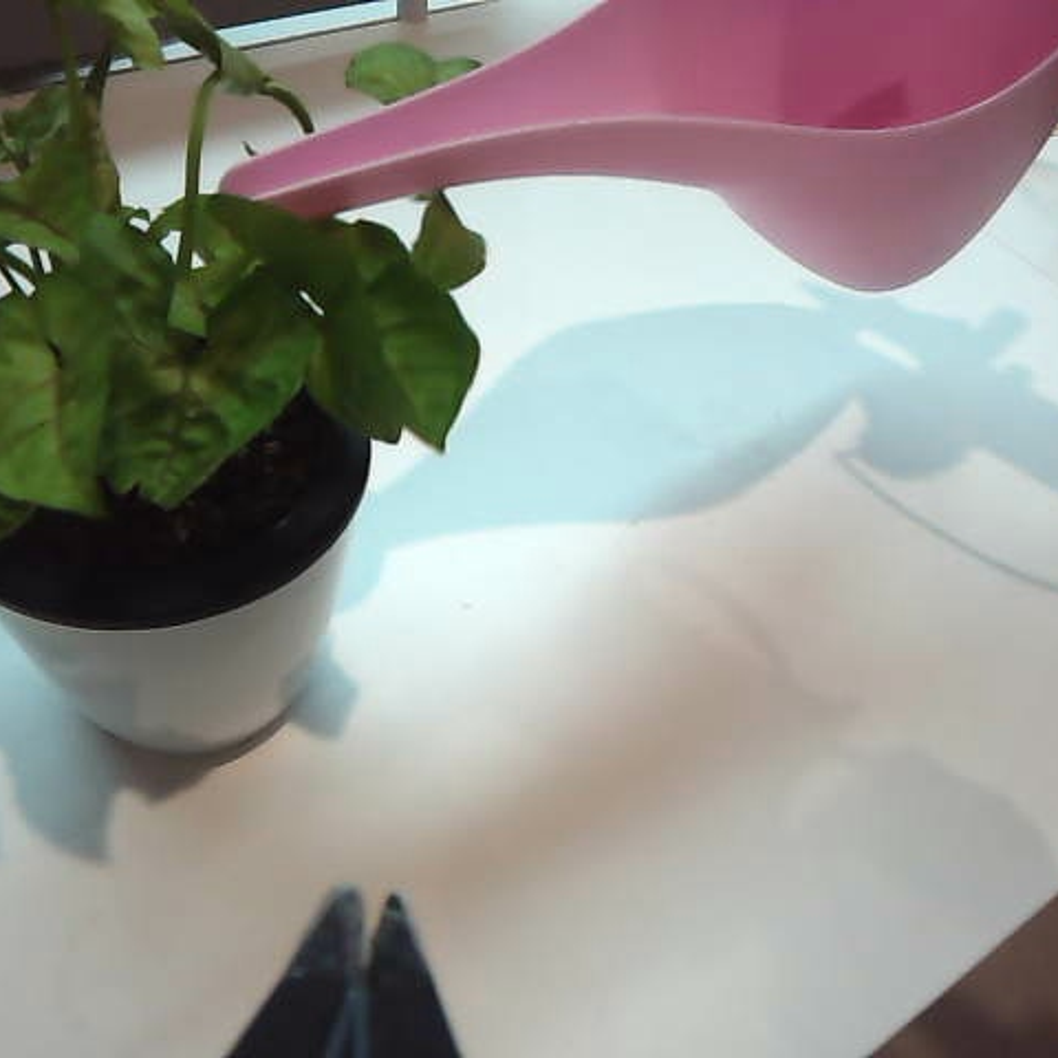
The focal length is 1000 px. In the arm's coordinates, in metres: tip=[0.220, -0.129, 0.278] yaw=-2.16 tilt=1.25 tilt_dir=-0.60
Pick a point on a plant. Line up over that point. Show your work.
Plant: pixel (144, 340)
Where the gripper would land: below the picture
Offset right in the picture ≈ -0.062 m
Offset up in the picture ≈ 0.144 m
Picture right, in the arm's axes = (cos(yaw), sin(yaw)) = (cos(-2.16), sin(-2.16)) = (-0.556, -0.831)
Picture up, in the arm's axes = (-sin(yaw), cos(yaw)) = (0.831, -0.556)
Move = offset right × picture right + offset up × picture up = -0.062 × (-0.556, -0.831) + 0.144 × (0.831, -0.556) = (0.154, -0.029) m
Target = tip + move = (0.220, -0.129) + (0.154, -0.029) = (0.374, -0.158) m
Length of the move = √(0.154² + (-0.029)²) = 0.157 m
Lined up before the move (within 0.02 m)? 0.157 ≥ 0.02, so no
